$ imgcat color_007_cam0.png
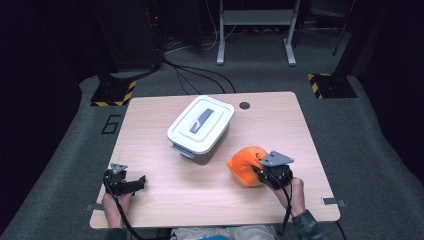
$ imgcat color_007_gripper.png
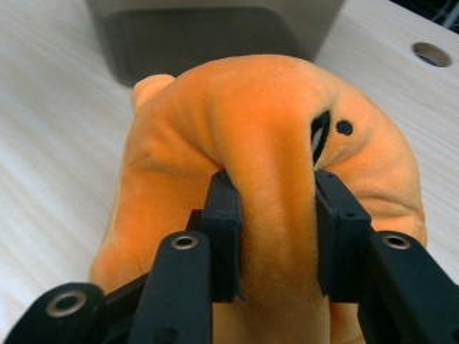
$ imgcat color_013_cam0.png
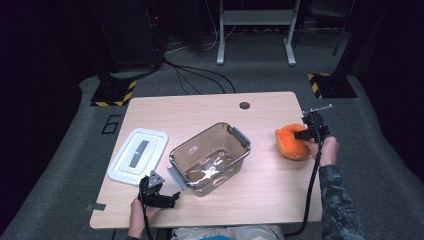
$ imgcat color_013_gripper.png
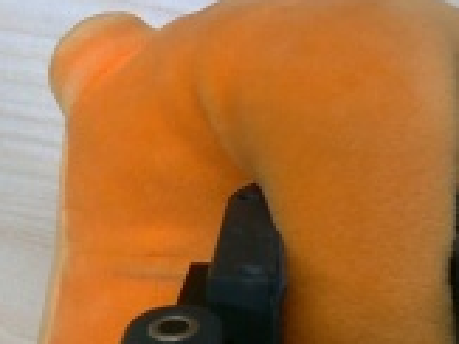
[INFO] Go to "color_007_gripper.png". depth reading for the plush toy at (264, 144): 9 cm
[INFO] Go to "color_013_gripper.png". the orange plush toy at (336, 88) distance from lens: 9 cm
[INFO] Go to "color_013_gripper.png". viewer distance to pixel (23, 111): 23 cm
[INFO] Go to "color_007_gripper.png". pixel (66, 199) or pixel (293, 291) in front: Pixel (293, 291)
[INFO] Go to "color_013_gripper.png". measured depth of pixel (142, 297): 14 cm
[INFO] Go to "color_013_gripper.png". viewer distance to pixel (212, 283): 8 cm
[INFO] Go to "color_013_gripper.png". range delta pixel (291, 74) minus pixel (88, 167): -5 cm
